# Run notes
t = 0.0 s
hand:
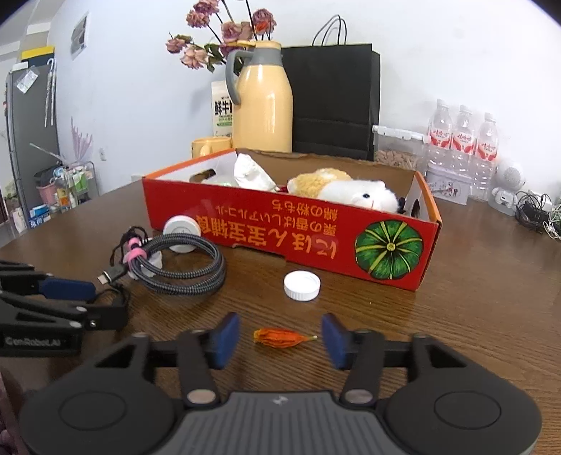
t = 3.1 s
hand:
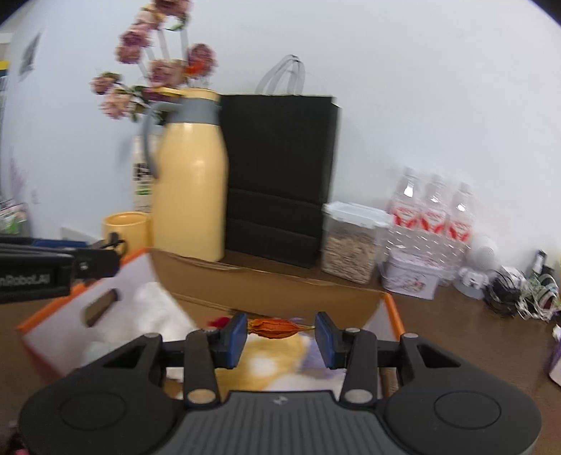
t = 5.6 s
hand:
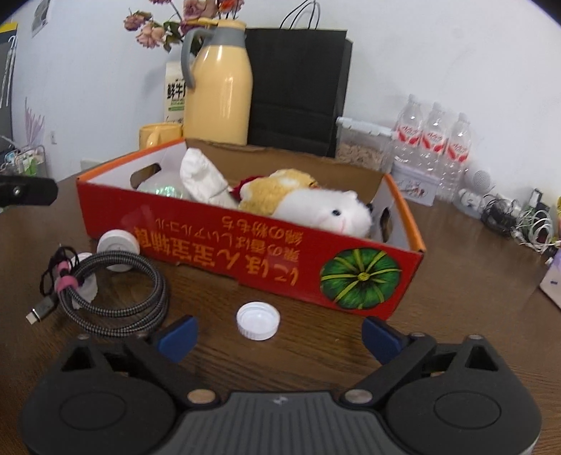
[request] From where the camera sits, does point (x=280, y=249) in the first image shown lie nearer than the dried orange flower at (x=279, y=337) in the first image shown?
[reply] No
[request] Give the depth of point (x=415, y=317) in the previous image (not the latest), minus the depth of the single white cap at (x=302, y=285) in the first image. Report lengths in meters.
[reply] 0.157 m
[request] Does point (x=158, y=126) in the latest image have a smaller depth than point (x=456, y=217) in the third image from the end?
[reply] No
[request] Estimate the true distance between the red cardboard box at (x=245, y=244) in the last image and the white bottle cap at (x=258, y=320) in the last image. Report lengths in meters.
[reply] 0.056 m
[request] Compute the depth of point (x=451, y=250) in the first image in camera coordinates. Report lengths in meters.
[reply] 0.295 m
